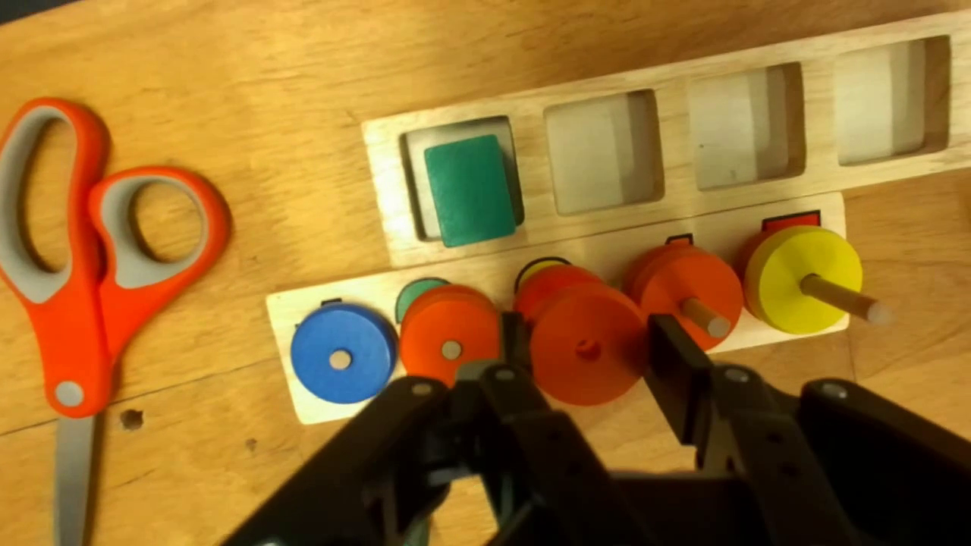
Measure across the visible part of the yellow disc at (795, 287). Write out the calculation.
Physical span ≈ 3.7 cm
Opposite edges: (771, 326), (831, 230)
Span in the image = √((831 − 771)² + (326 − 230)²) = 113 px
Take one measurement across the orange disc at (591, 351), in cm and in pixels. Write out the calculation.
Physical span ≈ 3.6 cm
Opposite edges: (577, 285), (602, 403)
Span in the image = √((602 − 577)² + (403 − 285)²) = 121 px
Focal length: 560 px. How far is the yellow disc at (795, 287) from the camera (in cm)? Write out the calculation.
Depth = focal length × physical span ÷ span in the image = 560 × 3.7 ÷ 113 = 18.3 cm
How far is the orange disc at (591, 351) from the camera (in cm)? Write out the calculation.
Depth = focal length × physical span ÷ span in the image = 560 × 3.6 ÷ 121 = 16.7 cm
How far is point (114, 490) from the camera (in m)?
0.24
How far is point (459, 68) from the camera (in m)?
0.20
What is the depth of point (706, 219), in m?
0.20
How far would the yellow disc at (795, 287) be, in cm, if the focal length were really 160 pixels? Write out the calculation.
Depth = focal length × physical span ÷ span in the image = 160 × 3.7 ÷ 113 = 5.2 cm
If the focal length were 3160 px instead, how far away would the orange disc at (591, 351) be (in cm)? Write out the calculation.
Depth = focal length × physical span ÷ span in the image = 3160 × 3.6 ÷ 121 = 94.0 cm
